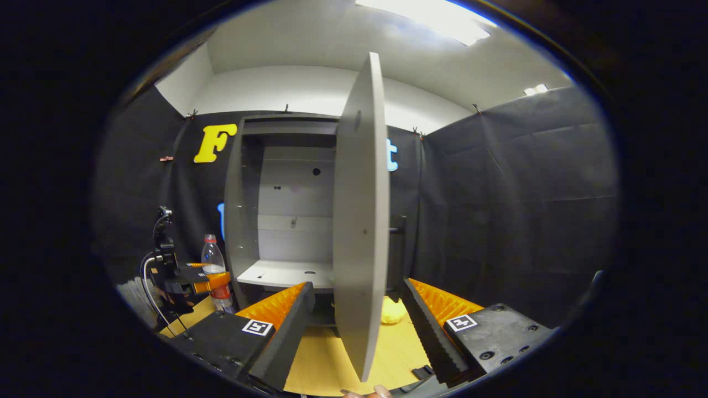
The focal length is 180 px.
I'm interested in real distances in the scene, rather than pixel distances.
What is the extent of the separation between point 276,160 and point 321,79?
3.631 ft

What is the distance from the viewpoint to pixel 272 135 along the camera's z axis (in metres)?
0.551

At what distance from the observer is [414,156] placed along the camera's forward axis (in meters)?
1.284

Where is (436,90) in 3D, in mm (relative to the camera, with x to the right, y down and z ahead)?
(1059, -1674, 1706)

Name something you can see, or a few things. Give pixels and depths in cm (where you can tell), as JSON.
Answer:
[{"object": "cabinet", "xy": [287, 221], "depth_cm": 72.5}, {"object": "wooden table", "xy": [321, 359]}, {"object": "bottle", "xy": [213, 265]}]

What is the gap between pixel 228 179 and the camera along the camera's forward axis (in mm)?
441

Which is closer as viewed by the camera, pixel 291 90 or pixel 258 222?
pixel 258 222

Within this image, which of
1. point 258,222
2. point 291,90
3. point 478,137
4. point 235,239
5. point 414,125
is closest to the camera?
point 235,239

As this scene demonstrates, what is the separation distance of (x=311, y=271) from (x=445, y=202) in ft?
2.985

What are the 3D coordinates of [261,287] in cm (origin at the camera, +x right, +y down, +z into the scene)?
(-43.6, 44.4, 65.7)

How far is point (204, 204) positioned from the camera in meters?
0.757

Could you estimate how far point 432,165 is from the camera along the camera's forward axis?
1.180 meters

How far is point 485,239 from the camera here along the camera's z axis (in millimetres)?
729

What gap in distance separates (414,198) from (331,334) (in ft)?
3.560

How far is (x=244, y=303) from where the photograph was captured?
0.439m

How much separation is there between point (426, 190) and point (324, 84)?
4.310 ft

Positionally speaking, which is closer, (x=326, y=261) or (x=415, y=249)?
(x=326, y=261)

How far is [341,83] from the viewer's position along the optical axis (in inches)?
49.17
